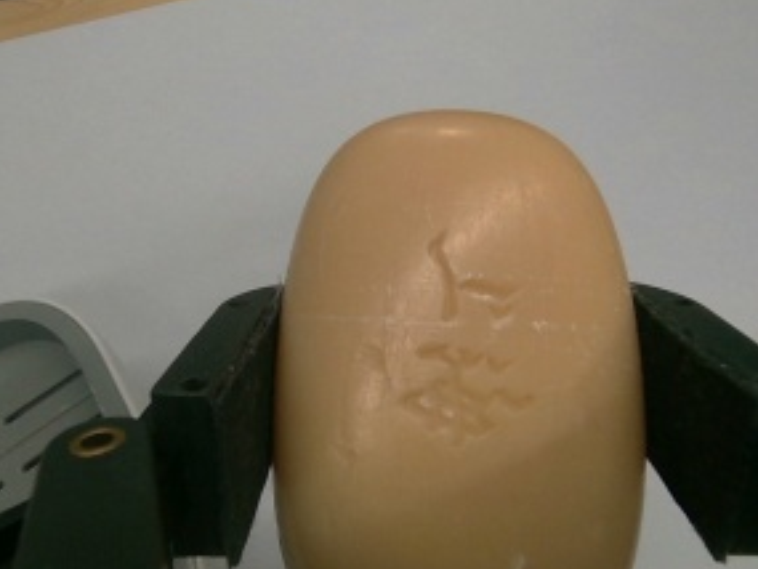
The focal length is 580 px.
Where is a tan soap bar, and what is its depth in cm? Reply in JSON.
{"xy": [458, 432], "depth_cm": 7.2}
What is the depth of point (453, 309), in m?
0.077
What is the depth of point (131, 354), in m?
0.218
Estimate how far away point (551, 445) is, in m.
0.073
